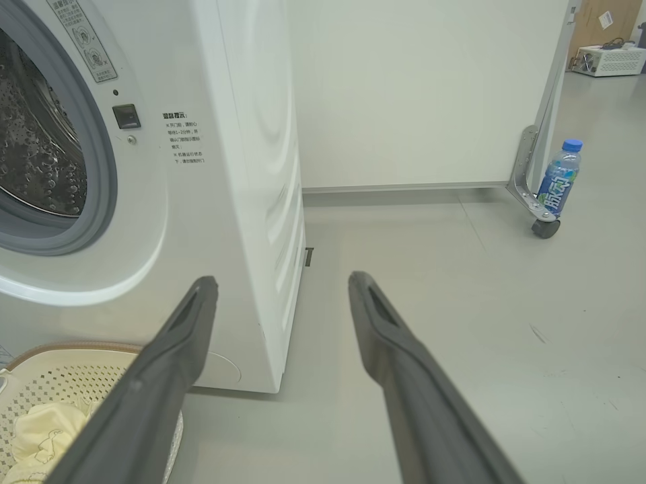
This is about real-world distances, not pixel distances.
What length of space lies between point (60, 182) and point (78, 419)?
37.6 centimetres

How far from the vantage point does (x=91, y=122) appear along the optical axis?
28.9 cm

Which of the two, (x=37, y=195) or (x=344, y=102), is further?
(x=344, y=102)

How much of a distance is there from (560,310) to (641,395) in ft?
0.60

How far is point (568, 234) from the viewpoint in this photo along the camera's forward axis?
882 mm

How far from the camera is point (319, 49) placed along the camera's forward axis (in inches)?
30.80

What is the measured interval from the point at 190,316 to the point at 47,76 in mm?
320

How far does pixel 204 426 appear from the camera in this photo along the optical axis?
508 millimetres

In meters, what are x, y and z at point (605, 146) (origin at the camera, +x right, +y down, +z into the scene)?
(1.032, -0.349, 1.307)

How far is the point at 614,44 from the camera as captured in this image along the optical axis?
2.24 meters

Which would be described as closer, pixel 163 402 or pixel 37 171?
pixel 163 402

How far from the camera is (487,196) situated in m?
1.06

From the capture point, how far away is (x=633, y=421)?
0.51m

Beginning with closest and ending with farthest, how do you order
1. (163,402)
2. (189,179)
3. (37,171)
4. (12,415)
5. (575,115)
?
(163,402)
(189,179)
(12,415)
(37,171)
(575,115)

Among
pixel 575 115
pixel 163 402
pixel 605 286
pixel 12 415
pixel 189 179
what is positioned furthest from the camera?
pixel 575 115

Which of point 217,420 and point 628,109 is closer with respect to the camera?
point 217,420

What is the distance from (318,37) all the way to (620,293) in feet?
2.73

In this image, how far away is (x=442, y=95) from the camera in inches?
33.42

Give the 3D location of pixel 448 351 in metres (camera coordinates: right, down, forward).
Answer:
(0.219, 0.193, 0.617)

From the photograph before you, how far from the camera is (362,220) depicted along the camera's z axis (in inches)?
38.78

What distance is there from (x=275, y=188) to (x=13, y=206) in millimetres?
380

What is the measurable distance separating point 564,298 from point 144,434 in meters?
0.83

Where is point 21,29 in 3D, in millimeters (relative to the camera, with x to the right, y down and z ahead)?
(-250, -179, 241)
